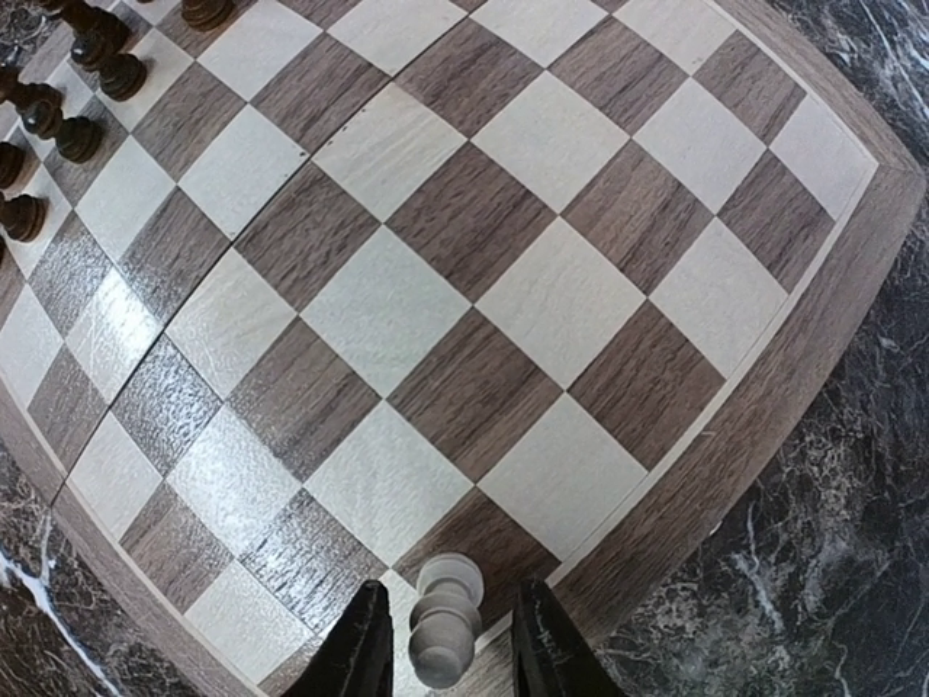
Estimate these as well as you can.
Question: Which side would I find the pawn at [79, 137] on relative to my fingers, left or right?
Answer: Hmm, left.

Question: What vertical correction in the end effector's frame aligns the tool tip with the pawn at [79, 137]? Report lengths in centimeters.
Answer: Move 9.7 cm up.

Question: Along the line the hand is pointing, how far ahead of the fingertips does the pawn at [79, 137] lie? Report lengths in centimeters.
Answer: 7.0 cm from the fingertips.

